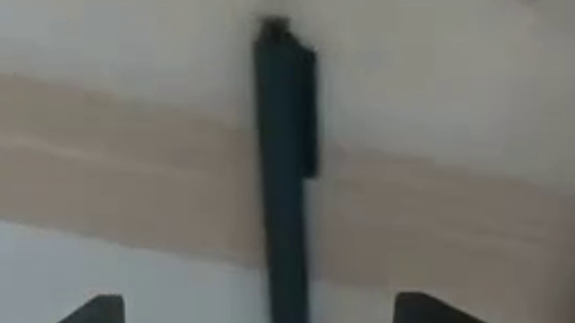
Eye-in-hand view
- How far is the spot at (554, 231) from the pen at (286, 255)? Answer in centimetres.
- approx. 6.6 centimetres
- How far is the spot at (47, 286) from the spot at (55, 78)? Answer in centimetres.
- approx. 5.3 centimetres
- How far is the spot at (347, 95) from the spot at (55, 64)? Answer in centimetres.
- approx. 6.4 centimetres
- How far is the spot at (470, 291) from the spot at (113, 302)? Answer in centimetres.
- approx. 11.2 centimetres
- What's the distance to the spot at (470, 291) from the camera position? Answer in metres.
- approx. 0.187 metres
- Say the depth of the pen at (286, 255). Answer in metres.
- approx. 0.172 metres
